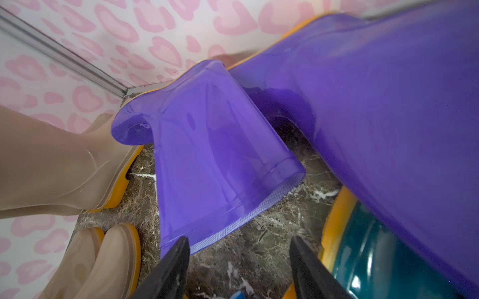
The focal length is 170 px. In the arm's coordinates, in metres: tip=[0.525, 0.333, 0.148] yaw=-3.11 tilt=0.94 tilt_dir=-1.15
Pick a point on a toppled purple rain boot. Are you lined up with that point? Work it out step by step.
Toppled purple rain boot: at (220, 155)
Spot straight below the gripper: (288, 232)
Gap right in the picture ≈ -0.040 m
Gap up in the picture ≈ 0.069 m
Picture right, in the arm's axes = (cos(yaw), sin(yaw)) = (cos(-3.11), sin(-3.11)) = (-1.000, -0.032)
Picture up, in the arm's axes = (-sin(yaw), cos(yaw)) = (0.032, -1.000)
Move = gap right * picture right + gap up * picture up = -0.040 * (-1.000, -0.032) + 0.069 * (0.032, -1.000) = (0.042, -0.068) m
Target = tip + move = (0.525, 0.333) + (0.042, -0.068) = (0.567, 0.265) m
Length of the move = sqrt(0.042^2 + (-0.068)^2) = 0.080 m
Lined up (within 0.02 m)? 0.080 >= 0.02, so no
